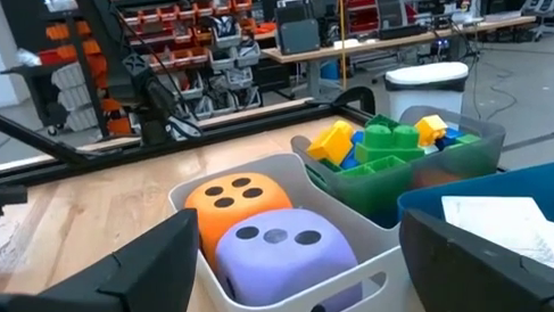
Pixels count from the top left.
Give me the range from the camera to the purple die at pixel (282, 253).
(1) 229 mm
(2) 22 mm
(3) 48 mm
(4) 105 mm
(1)
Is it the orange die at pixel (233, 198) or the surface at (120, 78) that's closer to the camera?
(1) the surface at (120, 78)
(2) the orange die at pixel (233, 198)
(2)
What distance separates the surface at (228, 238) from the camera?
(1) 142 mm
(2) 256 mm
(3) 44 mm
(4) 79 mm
(2)
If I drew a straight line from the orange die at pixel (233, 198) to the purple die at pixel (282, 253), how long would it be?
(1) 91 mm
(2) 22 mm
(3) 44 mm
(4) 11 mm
(1)
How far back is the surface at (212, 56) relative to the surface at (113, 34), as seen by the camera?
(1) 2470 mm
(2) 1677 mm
(2)
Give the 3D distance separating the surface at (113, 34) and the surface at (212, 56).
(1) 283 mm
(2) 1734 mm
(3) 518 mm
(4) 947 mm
(2)
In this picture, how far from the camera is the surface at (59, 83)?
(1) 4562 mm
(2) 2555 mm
(2)
